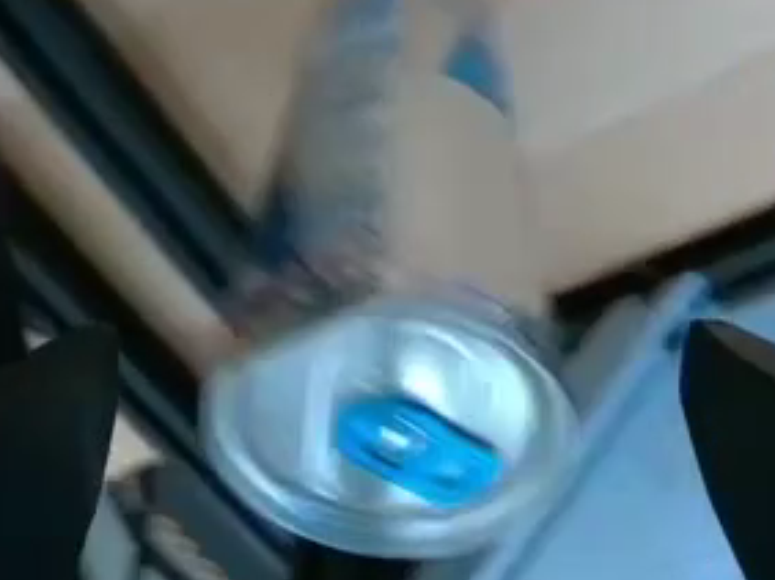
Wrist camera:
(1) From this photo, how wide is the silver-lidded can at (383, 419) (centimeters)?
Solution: 5.0 centimeters.
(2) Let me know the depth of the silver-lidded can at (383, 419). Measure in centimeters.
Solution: 13.8 centimeters.
